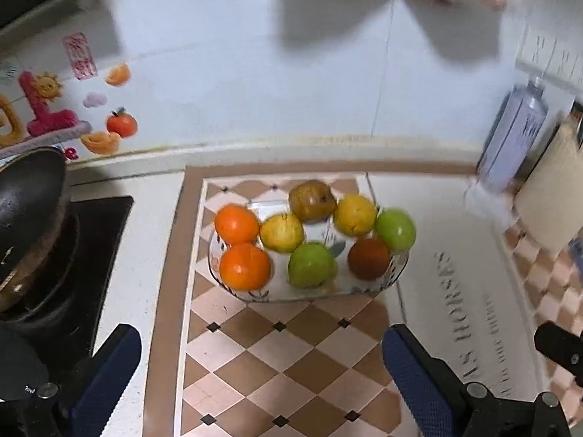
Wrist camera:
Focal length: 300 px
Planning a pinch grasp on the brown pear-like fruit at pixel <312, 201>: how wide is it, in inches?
2.4 inches
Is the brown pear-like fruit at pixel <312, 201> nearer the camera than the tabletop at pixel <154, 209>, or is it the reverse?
The brown pear-like fruit
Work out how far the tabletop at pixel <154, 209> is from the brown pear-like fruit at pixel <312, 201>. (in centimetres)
26.9 centimetres
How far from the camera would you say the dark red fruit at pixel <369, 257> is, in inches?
13.6 inches
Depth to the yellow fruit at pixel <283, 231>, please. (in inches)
14.8 inches
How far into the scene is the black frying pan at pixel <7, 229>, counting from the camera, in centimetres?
40.2 centimetres
